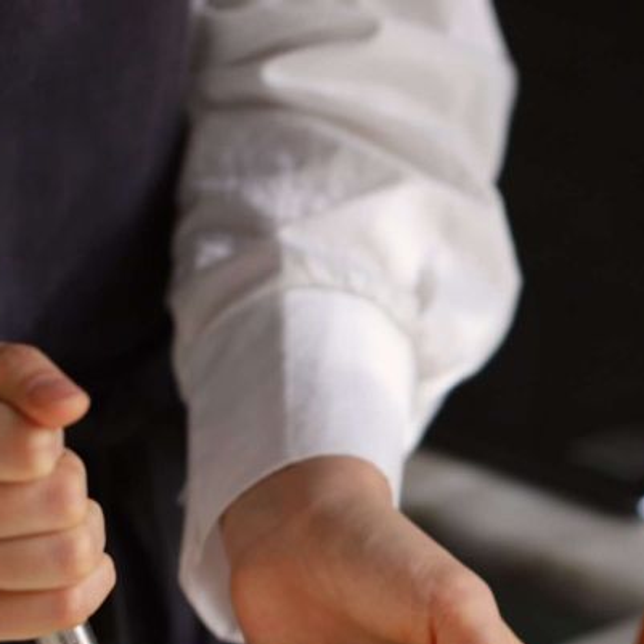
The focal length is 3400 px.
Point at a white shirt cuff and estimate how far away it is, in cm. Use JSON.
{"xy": [285, 413], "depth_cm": 111.1}
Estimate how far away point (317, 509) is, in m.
1.075
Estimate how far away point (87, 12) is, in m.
1.128
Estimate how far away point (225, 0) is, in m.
1.224
